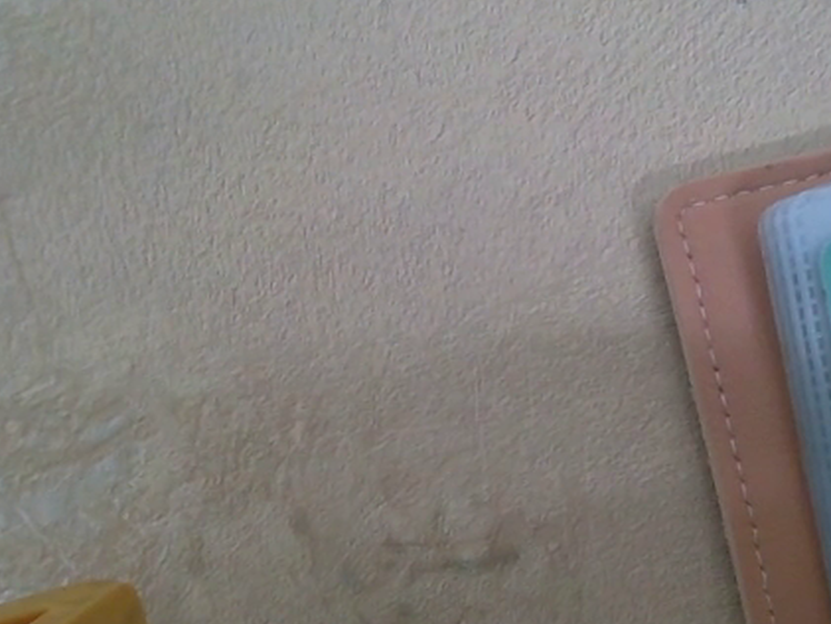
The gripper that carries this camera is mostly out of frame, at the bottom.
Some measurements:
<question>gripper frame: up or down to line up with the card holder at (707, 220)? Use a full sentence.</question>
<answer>To aim directly at the card holder at (707, 220), the end effector must shift, in its own frame, up.</answer>
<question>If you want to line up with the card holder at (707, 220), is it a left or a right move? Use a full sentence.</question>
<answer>Relative to the end effector, the card holder at (707, 220) falls on the right.</answer>
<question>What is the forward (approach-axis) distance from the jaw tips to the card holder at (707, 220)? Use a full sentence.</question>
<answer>The approach depth from the fingertips to the card holder at (707, 220) is about 3cm.</answer>
